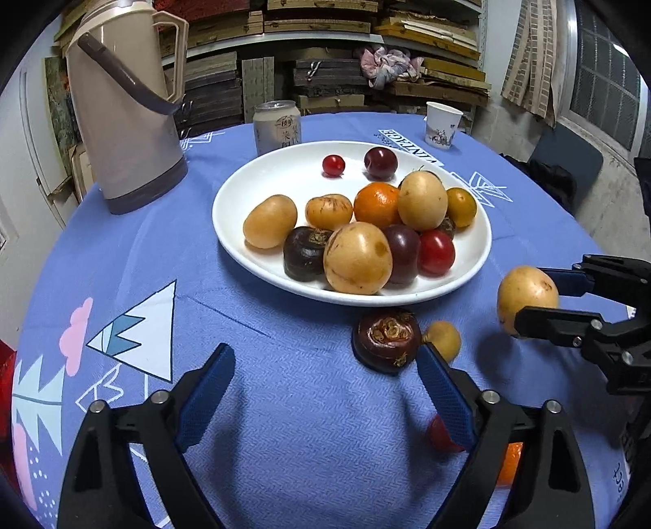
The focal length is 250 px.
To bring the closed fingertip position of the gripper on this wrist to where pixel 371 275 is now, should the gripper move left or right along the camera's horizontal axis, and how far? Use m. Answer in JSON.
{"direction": "right", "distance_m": 0.024}

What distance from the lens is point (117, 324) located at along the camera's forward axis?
158 mm

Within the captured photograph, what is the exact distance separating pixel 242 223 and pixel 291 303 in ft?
0.298

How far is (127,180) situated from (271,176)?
215 millimetres

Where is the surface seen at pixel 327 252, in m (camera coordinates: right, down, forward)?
(0.001, -0.014, 0.143)

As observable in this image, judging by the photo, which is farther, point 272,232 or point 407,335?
point 272,232

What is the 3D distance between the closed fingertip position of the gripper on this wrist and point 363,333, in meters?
0.025

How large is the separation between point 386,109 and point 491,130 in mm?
764

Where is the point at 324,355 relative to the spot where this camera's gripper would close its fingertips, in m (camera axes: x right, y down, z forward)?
(-0.001, 0.014, 0.021)

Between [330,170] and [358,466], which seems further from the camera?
[330,170]

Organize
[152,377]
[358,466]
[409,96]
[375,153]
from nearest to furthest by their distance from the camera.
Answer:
[358,466] < [152,377] < [375,153] < [409,96]

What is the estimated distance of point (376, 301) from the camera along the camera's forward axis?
0.435 feet

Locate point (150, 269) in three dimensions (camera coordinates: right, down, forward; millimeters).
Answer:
(-171, -8, 200)

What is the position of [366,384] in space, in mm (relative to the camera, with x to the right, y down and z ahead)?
(24, 64, 138)

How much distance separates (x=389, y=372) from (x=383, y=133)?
44.9 cm

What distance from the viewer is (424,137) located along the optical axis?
0.434 metres

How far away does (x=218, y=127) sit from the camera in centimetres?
104.0

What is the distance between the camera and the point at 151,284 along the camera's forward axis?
0.187m

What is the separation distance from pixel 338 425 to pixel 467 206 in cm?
20.3

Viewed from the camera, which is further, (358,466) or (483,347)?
(483,347)

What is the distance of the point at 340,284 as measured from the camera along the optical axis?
0.140m

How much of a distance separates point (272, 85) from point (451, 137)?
1038mm

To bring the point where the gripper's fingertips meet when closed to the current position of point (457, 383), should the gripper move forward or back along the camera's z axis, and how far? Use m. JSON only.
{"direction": "back", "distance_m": 0.053}

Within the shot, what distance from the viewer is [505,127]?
3.545 feet

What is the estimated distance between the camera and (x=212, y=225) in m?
0.238

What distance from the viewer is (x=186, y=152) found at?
0.383 metres

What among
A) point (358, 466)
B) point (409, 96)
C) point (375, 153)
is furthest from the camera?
point (409, 96)
